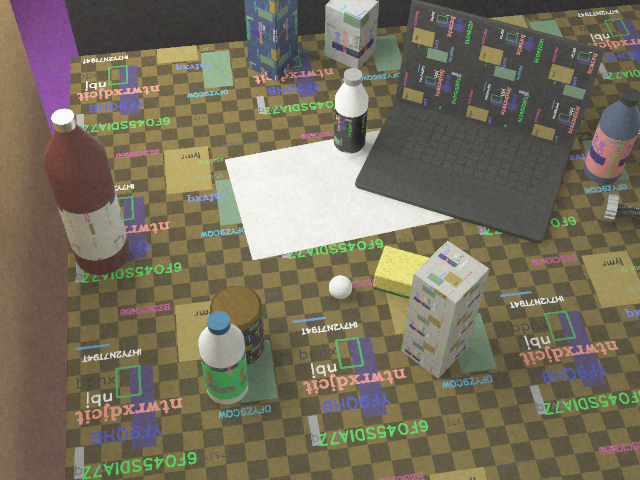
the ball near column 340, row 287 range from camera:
142 centimetres
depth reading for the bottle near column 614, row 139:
151 centimetres
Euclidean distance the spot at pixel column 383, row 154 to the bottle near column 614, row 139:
39 centimetres
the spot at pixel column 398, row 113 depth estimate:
168 centimetres
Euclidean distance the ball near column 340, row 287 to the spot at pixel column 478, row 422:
29 centimetres
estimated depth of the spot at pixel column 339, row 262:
149 centimetres
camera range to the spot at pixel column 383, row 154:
162 centimetres
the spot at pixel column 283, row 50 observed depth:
170 centimetres
